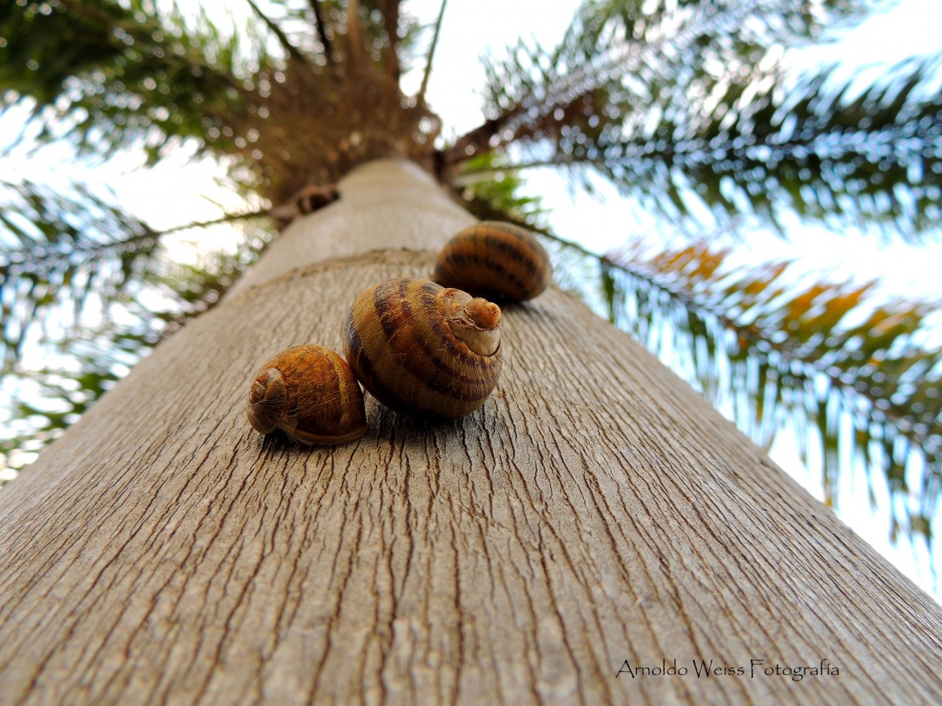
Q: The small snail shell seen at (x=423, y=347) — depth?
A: The small snail shell seen at (x=423, y=347) has a depth from the camera of 127 millimetres.
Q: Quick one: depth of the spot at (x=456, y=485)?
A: The spot at (x=456, y=485) lies at roughly 116 millimetres from the camera.
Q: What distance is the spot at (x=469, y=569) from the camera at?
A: The z-distance from the camera to the spot at (x=469, y=569) is 98 millimetres.
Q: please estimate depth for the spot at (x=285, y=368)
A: The estimated depth of the spot at (x=285, y=368) from the camera is 128 millimetres.
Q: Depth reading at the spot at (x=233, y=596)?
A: Relative to the camera, the spot at (x=233, y=596) sits at a depth of 94 millimetres.
